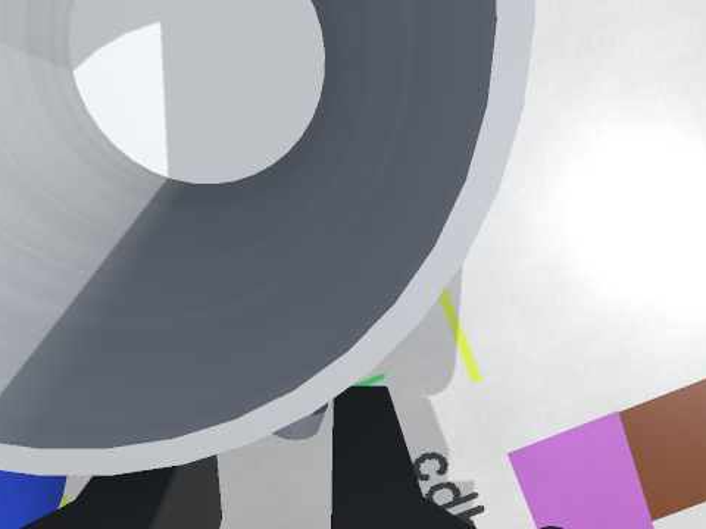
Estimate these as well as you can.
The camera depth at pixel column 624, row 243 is 13 cm.
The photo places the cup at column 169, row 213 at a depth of 10 cm.
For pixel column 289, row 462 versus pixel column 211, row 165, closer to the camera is pixel column 211, row 165.
